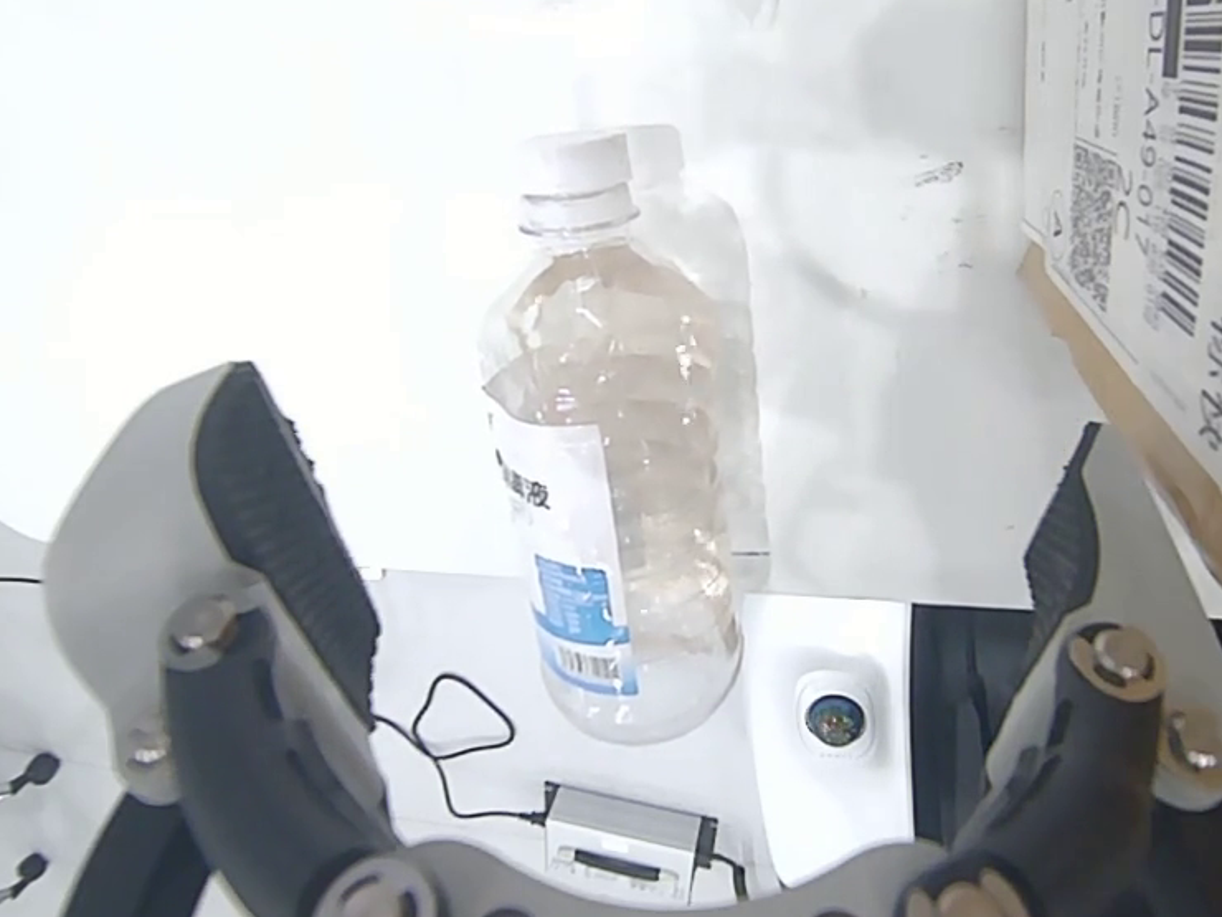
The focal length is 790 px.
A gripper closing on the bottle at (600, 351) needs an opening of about 2.6 inches.
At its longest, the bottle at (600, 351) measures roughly 7.0 inches.
